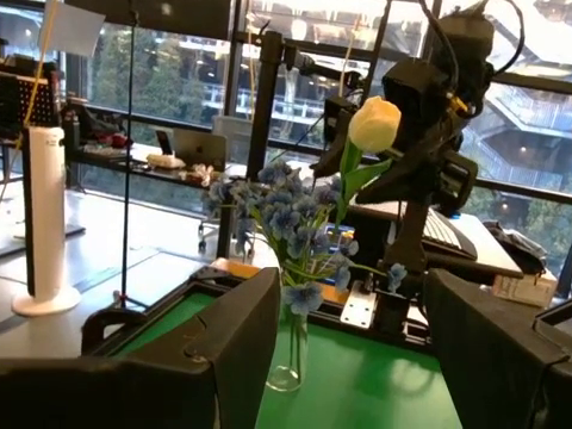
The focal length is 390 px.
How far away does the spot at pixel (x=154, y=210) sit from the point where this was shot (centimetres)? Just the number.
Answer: 379.4
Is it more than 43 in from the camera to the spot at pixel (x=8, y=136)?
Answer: yes
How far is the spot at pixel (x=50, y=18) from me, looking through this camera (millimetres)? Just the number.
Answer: 2751
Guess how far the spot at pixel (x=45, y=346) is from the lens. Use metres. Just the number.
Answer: 1.824
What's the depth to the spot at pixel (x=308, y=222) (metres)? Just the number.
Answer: 0.416
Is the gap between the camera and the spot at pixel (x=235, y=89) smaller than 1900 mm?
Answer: no
